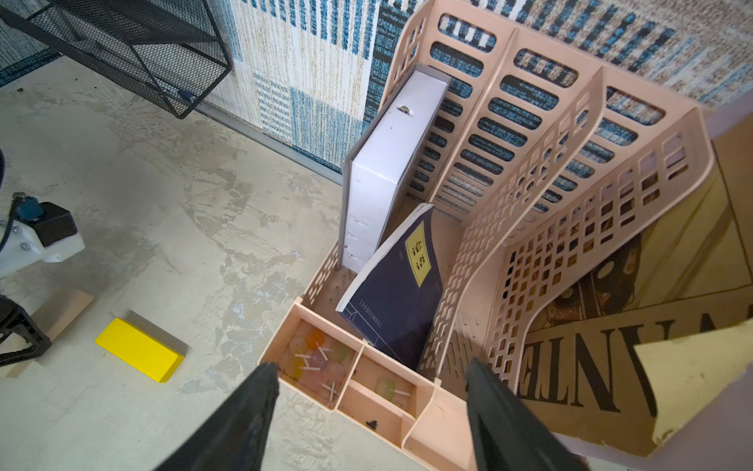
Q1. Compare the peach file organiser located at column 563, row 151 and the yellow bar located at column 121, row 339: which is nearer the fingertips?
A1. peach file organiser

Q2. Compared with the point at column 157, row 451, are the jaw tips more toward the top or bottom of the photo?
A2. top

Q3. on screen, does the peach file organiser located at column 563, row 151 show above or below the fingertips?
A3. above

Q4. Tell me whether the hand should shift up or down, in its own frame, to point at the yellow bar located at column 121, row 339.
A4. down

